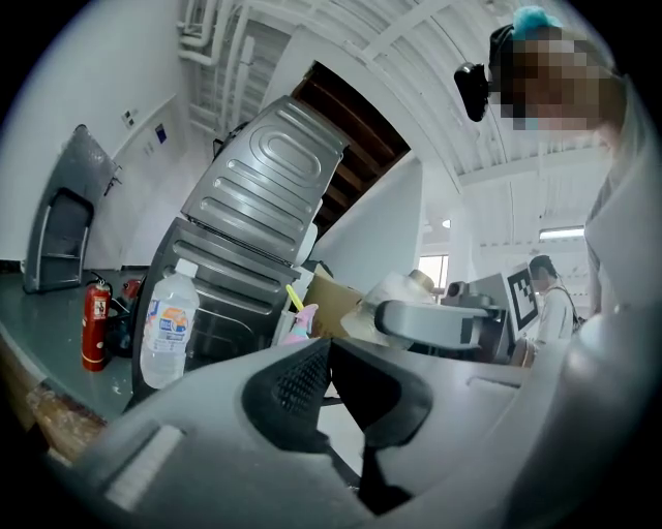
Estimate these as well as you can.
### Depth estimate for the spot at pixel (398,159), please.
roughly 146.1 centimeters

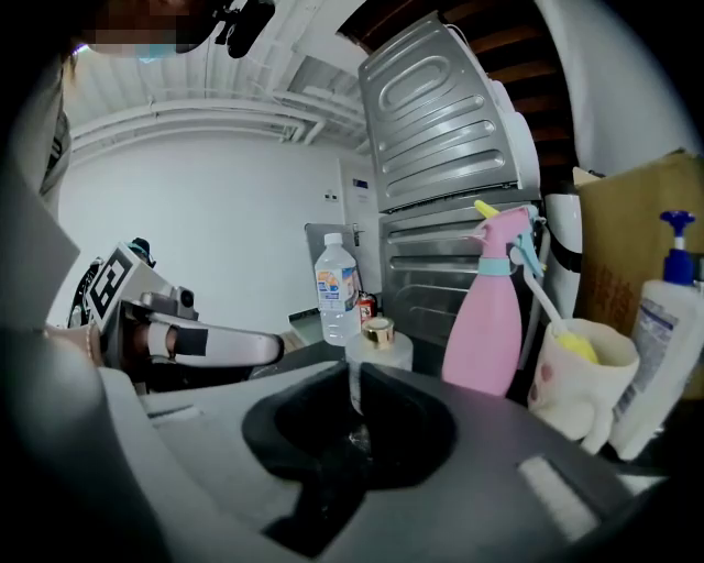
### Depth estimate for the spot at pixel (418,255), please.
roughly 53.6 centimeters

